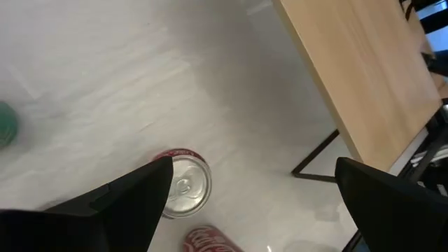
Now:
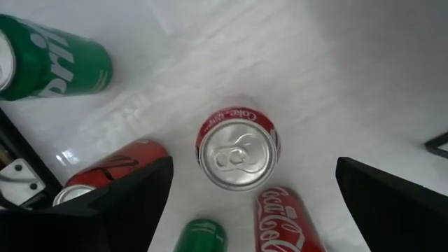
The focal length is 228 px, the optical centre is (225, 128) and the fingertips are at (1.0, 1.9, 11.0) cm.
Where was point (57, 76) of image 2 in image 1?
out of view
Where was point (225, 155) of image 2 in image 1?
[173, 186]
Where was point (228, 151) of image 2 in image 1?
[176, 182]
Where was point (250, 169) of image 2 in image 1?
[193, 195]
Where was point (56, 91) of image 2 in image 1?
out of view
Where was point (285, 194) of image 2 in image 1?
[209, 229]
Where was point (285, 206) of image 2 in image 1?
[213, 236]
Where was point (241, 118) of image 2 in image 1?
[184, 155]
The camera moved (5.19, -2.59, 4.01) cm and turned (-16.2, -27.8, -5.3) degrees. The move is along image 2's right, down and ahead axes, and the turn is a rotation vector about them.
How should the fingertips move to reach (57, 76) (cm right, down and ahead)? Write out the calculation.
Same point in image 1: out of view, so can't triangulate
Depth ≈ 19.0 cm
Right of the camera ≈ -14.3 cm
Down from the camera ≈ -4.4 cm
From the fingertips = (right, down, depth) - fingertips = (-14.3, -4.4, 19.0) - (1.0, 1.9, 11.0) = (-15.3, -6.3, 8.0) cm
Between the fingers? no
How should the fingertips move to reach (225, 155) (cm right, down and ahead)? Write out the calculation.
Same point in image 1: (173, 186)
Lens distortion: small
Without the rotation = (173, 186) rotated by (16.2, 27.8, 5.3) degrees = (284, 120)
Shift in x = 284 - 225 = 59 px
Pixels from centre = 284 - 225 = 59 px
Depth = (focal length × move right - pixels from centre × move ahead) / shift = (228 × 5.19 - 59 × 4.01) / 59 = (1183.32 - 236.59) / 59 = 946.73 / 59 = 16.0 cm
Right of the camera = (x - centre x) × depth / focal length = (225 - 225) × 16.0 / 228 = 0.0 cm
Down from the camera = (y - centre y) × depth / focal length = (155 - 128) × 16.0 / 228 = 1.9 cm
From the fingertips = (right, down, depth) - fingertips = (0.0, 1.9, 16.0) - (1.0, 1.9, 11.0) = (-1.0, 0.0, 5.0) cm
Between the fingers? no
